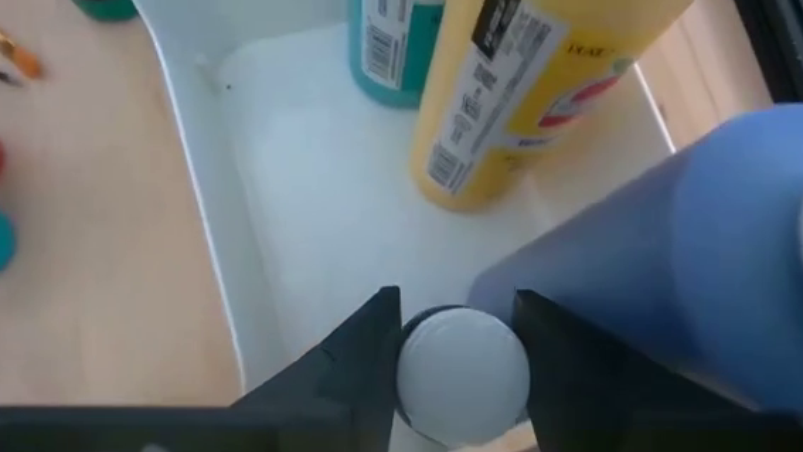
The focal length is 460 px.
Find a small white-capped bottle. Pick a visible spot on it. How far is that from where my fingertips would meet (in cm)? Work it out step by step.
Where the fingertips would meet: at (466, 333), depth ~ 10.9 cm
Small white-capped bottle: at (460, 370), depth ~ 8.7 cm
Ahead = object depth - fingertip depth = 8.7 - 10.9 = -2.2 cm
Right of the fingertips ~ -0.3 cm
Down from the fingertips ~ 0.3 cm
Straight-line distance = sqrt(ahead**2 + right**2 + down**2) = sqrt((-2.2)**2 + (-0.3)**2 + 0.3**2) = 2.2 cm
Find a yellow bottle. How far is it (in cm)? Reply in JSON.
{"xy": [538, 84], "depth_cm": 10.3}
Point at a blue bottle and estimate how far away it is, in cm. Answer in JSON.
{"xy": [722, 268], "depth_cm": 6.0}
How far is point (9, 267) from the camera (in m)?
0.178
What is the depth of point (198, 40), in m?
0.180
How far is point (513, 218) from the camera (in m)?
0.203
